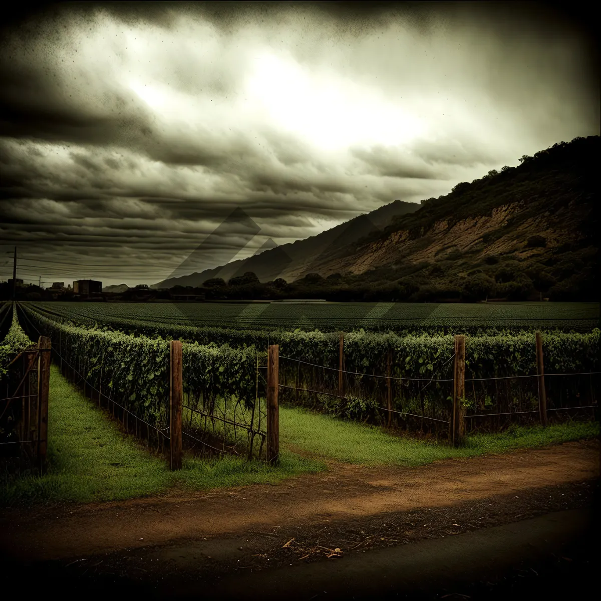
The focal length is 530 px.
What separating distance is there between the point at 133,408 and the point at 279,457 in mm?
4236

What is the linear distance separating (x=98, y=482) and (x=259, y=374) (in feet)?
10.1

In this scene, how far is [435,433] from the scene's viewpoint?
10.2 meters

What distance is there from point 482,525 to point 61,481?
16.8 feet

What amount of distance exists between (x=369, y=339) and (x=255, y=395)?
12.7 ft

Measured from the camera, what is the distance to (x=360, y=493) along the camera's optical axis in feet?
22.2

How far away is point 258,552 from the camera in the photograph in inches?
187

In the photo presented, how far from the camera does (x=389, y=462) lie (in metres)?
8.42

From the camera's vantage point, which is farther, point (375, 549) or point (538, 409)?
point (538, 409)

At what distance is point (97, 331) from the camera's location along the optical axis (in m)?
15.1

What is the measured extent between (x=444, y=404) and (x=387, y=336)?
76.2 inches

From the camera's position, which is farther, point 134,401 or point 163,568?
point 134,401

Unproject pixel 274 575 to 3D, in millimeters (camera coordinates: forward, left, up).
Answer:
(4242, 206, -2203)

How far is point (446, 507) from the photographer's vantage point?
239 inches

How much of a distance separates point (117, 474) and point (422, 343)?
6.18 meters

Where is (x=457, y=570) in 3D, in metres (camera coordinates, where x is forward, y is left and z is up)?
(4.31, -1.27, -2.19)

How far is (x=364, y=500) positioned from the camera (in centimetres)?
643

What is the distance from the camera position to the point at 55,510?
5875 millimetres

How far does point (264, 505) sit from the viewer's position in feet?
20.2

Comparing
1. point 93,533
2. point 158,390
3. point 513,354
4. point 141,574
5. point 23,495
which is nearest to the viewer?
point 141,574

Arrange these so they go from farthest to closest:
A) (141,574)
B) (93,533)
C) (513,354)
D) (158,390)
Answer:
(513,354)
(158,390)
(93,533)
(141,574)

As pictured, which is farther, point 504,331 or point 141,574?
point 504,331

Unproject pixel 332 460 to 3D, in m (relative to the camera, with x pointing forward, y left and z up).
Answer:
(8.66, -0.52, -2.61)
